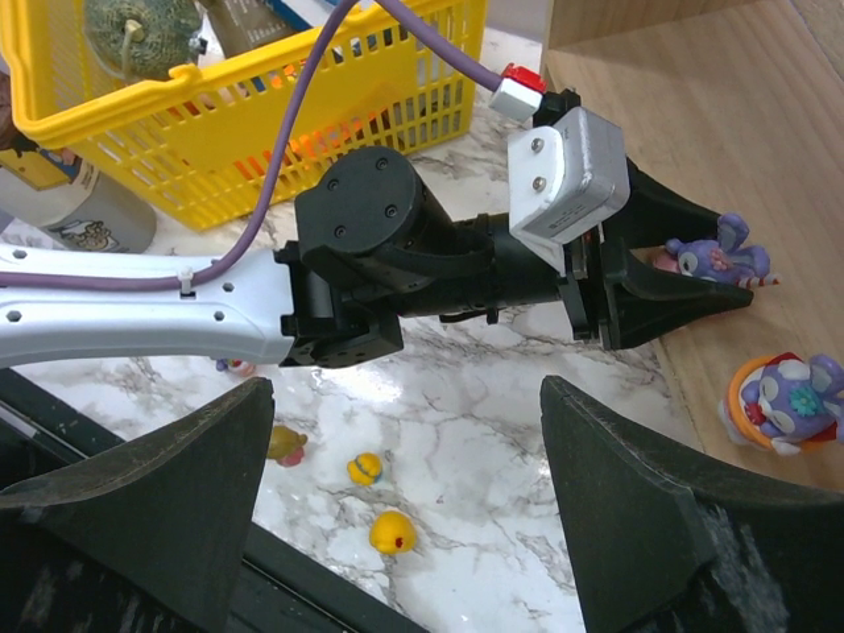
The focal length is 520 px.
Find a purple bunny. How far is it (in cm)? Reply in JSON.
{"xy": [795, 398], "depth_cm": 24.4}
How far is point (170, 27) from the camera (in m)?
0.570
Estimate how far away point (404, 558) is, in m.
0.505
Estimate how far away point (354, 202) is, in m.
0.247
